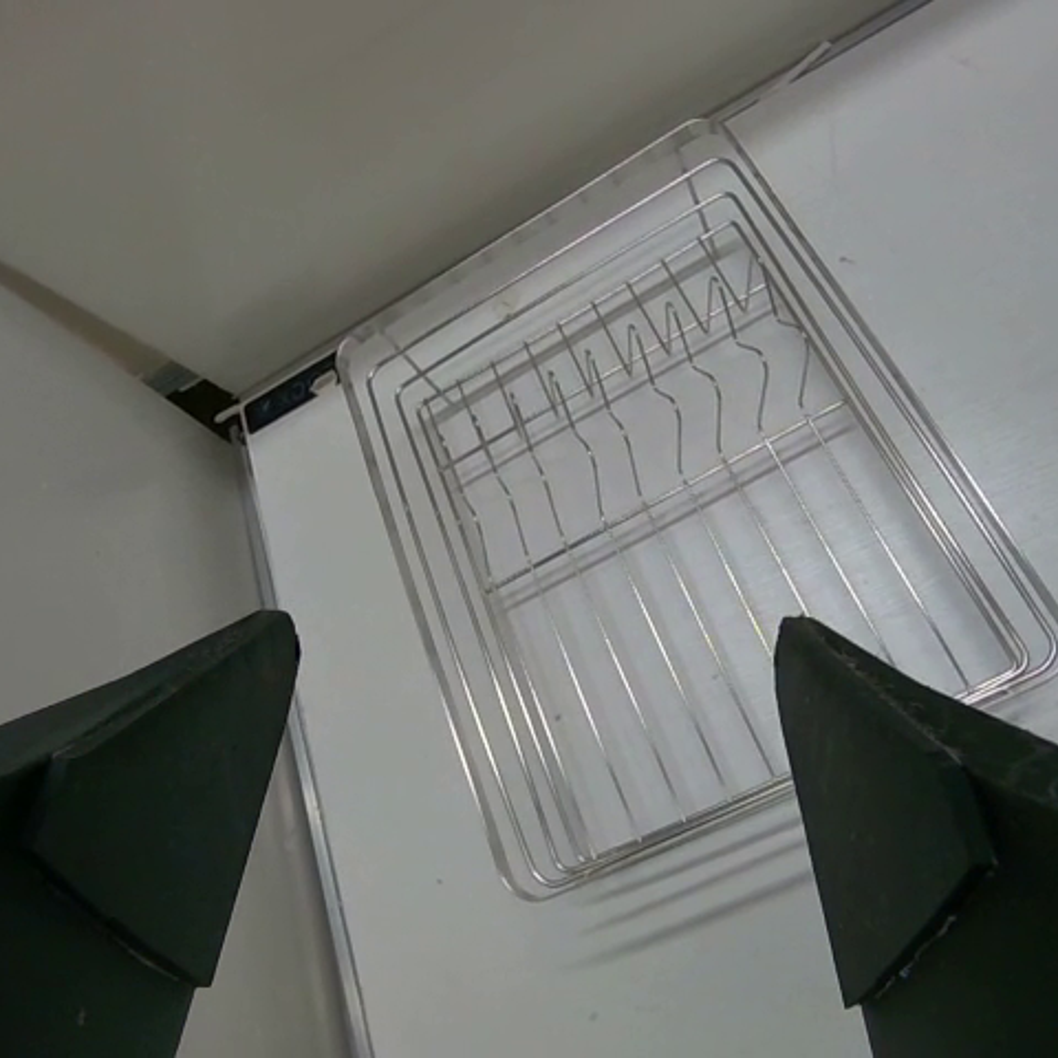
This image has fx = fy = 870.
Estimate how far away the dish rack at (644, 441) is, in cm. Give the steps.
Physical size ≈ 37.8 cm
Edges: (415, 606), (905, 384)
Size in pixels = √((905 - 415)² + (606 - 384)²) = 538 px
Depth = focal length × physical size / size in pixels = 870 × 37.8 / 538 = 61.1 cm
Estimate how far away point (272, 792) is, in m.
0.64
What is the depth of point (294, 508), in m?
0.73
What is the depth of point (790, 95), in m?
0.67
